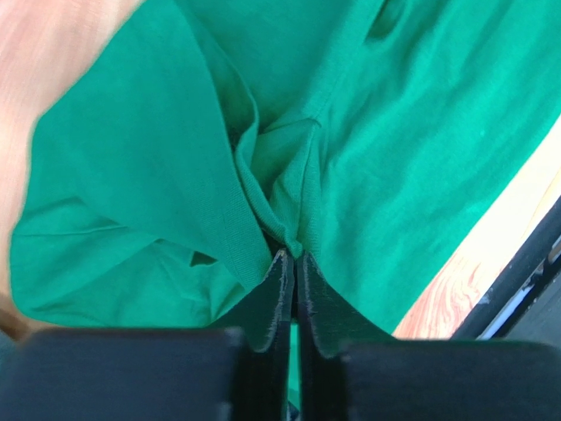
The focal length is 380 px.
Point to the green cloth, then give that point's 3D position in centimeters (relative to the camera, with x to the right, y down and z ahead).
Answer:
(411, 131), at (7.6, -4.6, 21.8)

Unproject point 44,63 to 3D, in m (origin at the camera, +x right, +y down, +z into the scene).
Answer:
(-0.130, -0.081, 0.215)

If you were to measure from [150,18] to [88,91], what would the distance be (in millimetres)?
52

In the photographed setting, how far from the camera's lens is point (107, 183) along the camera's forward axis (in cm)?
22.1

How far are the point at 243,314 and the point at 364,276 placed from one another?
18.1 centimetres

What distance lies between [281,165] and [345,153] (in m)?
0.039

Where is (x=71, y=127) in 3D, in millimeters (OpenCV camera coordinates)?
(-115, -46, 214)

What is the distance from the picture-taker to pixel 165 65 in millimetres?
199

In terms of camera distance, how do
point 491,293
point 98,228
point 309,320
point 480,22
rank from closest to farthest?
point 309,320 < point 480,22 < point 98,228 < point 491,293

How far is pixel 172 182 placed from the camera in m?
0.212

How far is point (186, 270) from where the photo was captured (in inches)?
10.10

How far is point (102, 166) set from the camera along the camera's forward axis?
8.62 inches

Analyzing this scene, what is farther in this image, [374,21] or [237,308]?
[374,21]

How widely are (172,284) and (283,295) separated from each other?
18.4cm

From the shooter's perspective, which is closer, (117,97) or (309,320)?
(309,320)

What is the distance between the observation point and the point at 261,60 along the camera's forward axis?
0.681 feet

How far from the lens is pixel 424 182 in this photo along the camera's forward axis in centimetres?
23.0

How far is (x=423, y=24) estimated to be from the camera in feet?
0.632
